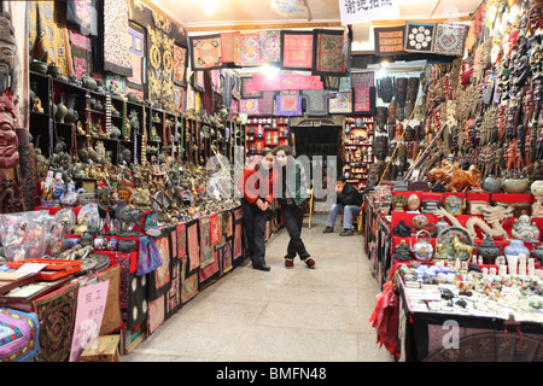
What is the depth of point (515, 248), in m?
2.63
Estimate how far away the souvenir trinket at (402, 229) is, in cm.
303.3
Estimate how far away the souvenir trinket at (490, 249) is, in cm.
265.4
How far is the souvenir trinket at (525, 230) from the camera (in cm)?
277.1
